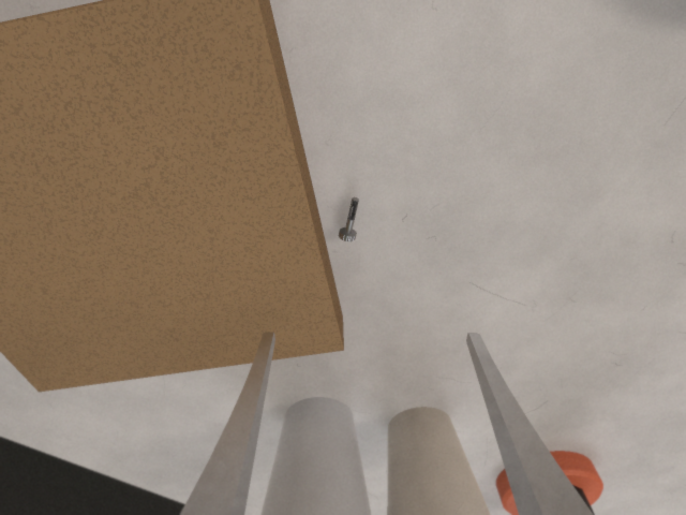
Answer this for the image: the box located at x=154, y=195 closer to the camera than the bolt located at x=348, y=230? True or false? true
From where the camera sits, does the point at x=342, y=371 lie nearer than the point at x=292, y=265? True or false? false
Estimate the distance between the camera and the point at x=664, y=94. 18.7 cm
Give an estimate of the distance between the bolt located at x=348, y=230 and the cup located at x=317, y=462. 15.3 cm
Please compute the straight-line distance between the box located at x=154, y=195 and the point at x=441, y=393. 24.2 cm
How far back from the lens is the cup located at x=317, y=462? 25.9 cm
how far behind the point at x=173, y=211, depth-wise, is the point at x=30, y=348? 4.6 cm
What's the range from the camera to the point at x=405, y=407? 31.7 cm
